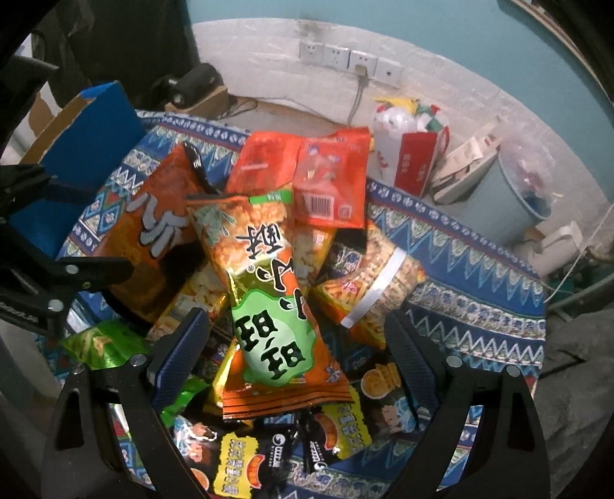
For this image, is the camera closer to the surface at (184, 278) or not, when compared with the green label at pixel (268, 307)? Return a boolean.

false

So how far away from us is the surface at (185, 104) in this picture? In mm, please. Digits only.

711

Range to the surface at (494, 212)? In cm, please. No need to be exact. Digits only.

48

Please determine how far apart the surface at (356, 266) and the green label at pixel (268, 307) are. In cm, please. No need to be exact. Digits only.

12

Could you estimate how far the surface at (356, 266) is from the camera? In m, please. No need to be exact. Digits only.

0.22

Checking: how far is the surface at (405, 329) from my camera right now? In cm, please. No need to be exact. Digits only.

9

